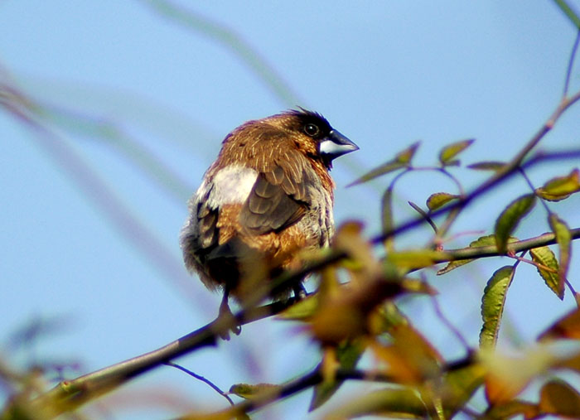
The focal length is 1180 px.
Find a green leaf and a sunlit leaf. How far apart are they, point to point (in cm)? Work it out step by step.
Green leaf: pixel (472, 244), depth ≈ 48.7 cm
Sunlit leaf: pixel (494, 305), depth ≈ 44.5 cm
Offset across the image ≈ 2.2 cm
Depth offset = 48.7 - 44.5 = 4.2 cm
Total distance = √(offset across the image² + depth offset²) = √(2.2² + 4.2²) = 4.7 cm
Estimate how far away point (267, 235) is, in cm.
71.1
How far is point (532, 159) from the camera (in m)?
0.34
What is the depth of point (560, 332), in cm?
32.3
